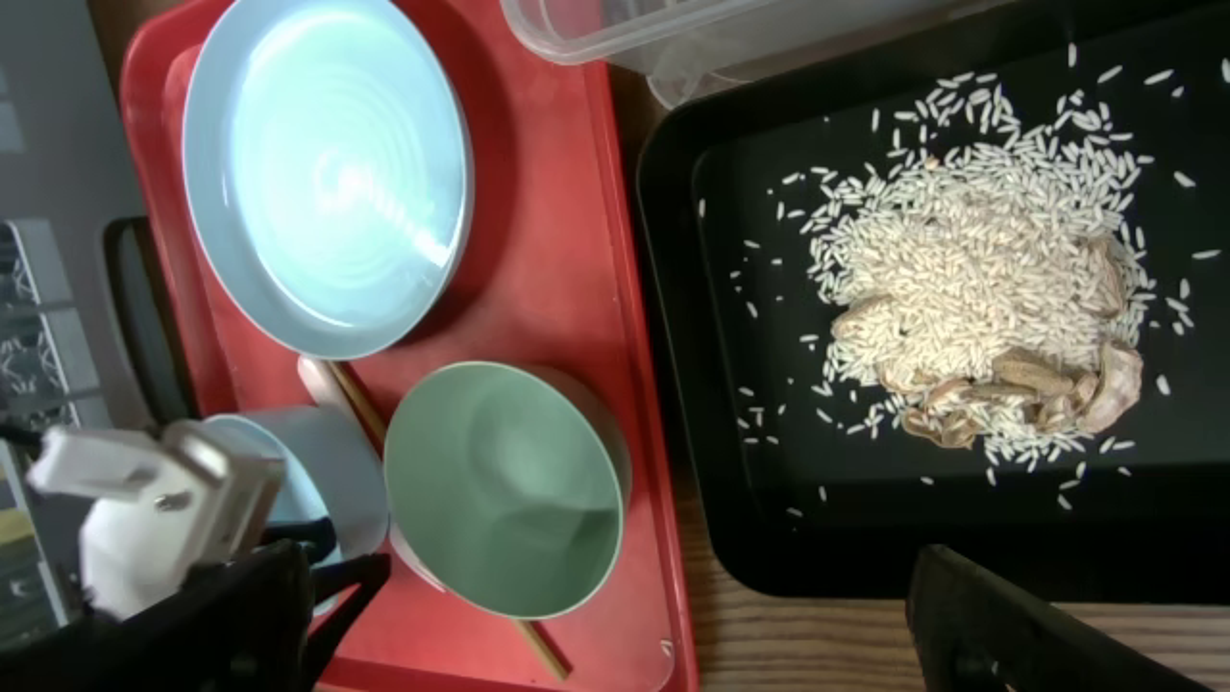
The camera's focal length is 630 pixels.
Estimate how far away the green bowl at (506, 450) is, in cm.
29.2
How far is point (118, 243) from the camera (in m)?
0.379
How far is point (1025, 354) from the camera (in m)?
0.217
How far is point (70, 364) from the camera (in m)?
0.351
